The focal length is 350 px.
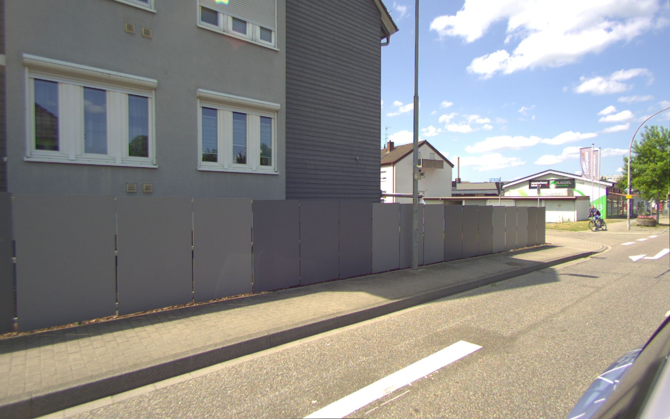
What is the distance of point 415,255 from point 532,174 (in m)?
48.4

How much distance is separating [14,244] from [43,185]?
2.07 metres

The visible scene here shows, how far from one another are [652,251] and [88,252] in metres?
16.4

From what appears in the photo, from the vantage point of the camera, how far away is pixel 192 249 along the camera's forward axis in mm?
4749

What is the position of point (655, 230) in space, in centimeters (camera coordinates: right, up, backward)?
(2051, -150, -2185)

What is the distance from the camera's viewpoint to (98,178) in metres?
5.67

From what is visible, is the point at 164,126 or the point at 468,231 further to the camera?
the point at 468,231

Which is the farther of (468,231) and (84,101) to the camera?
(468,231)

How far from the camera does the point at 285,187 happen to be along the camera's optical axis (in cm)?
926

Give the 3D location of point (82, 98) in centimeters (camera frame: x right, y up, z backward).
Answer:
(-399, 165, -558)

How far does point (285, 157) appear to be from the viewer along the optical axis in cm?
925

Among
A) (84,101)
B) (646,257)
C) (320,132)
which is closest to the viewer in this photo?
(84,101)

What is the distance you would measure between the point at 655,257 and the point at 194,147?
45.0ft

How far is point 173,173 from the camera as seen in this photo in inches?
251

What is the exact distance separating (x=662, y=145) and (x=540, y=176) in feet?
57.5

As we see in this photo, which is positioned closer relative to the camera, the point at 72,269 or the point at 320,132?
the point at 72,269

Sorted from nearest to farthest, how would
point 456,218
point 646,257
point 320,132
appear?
point 456,218 → point 320,132 → point 646,257

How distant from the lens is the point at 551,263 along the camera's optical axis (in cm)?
948

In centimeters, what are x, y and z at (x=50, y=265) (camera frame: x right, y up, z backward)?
(-305, -63, -377)

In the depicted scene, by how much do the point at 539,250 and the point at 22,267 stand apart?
12.9m

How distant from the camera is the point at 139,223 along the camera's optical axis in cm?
433

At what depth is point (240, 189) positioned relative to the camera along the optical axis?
7178 millimetres

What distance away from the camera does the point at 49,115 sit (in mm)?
5521
